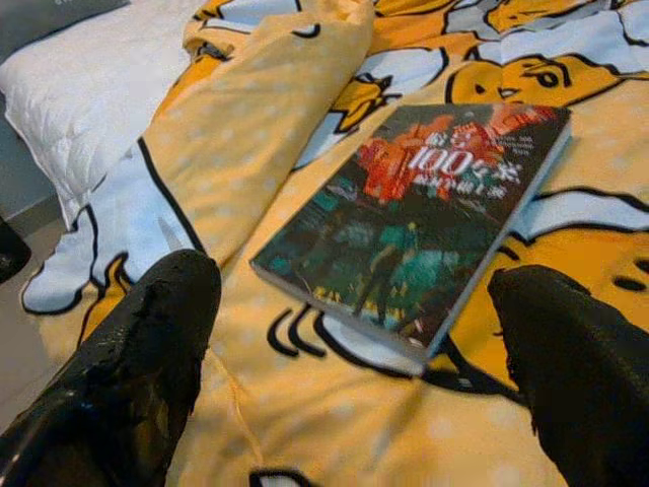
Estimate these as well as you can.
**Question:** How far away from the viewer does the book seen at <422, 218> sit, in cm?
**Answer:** 27 centimetres from the camera.

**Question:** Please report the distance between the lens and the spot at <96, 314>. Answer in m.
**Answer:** Roughly 0.31 metres.

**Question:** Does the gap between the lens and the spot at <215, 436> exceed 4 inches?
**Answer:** Yep.

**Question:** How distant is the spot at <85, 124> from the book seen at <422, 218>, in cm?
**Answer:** That's roughly 61 centimetres.

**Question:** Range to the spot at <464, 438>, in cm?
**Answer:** I'd estimate 19 centimetres.

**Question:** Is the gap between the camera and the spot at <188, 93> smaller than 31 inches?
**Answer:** Yep.

